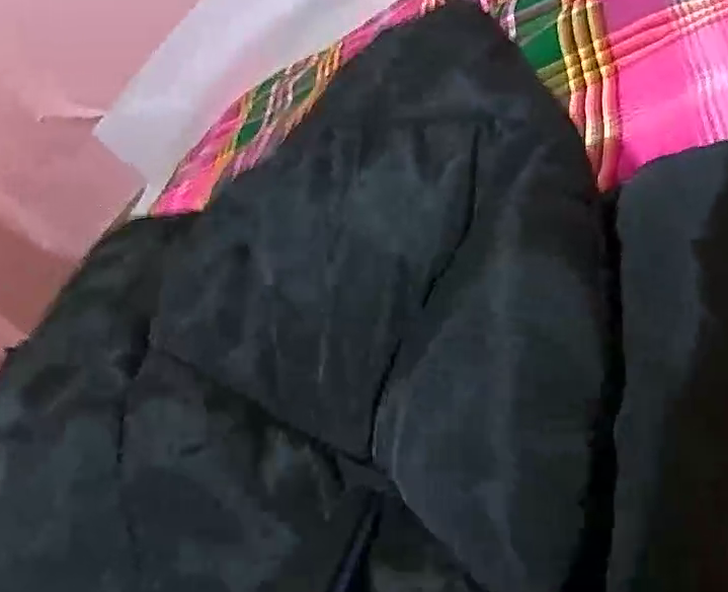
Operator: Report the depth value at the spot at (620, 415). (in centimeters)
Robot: About 8.7 cm.
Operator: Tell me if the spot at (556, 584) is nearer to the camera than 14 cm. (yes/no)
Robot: Yes.
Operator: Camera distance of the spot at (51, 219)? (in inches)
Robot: About 44.1 in.
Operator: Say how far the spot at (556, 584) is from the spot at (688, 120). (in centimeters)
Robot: About 23.1 cm.
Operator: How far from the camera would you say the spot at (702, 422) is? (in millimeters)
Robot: About 80 mm.
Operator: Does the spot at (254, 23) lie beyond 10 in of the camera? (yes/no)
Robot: Yes.
